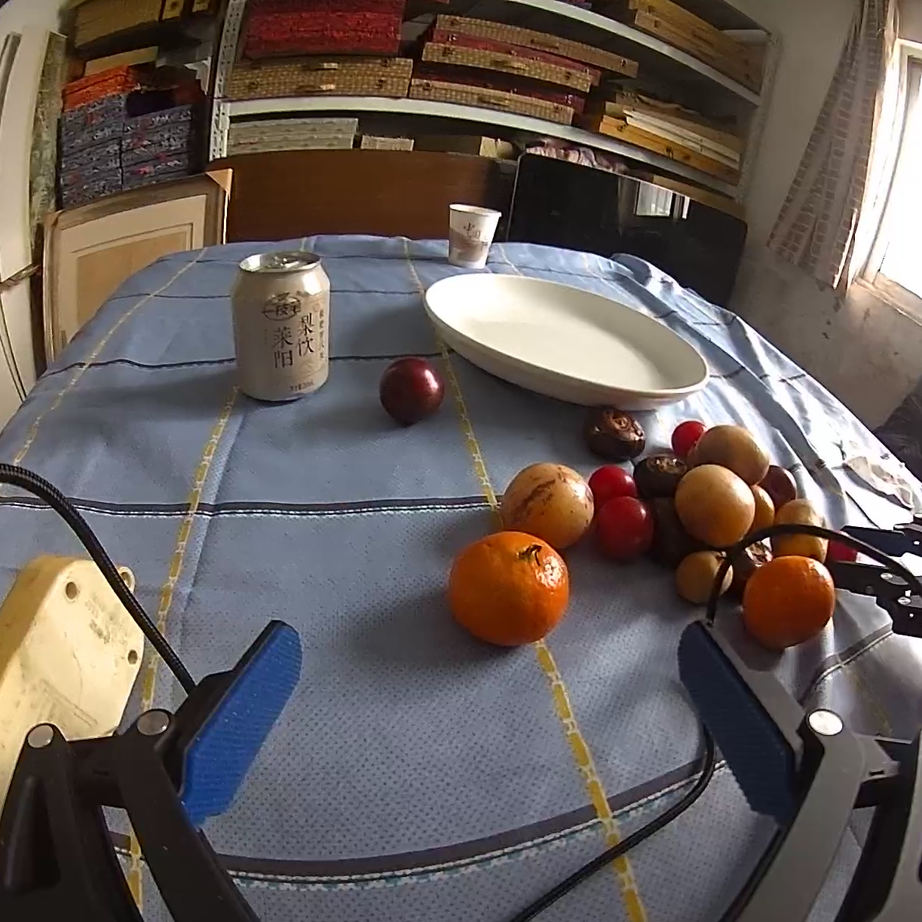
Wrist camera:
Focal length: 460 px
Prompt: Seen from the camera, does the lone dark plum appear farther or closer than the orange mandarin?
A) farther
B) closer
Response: A

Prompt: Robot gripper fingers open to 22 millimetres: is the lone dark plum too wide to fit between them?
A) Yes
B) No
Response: A

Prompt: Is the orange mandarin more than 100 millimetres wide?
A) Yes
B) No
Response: B

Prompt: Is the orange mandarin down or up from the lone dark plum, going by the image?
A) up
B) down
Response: B

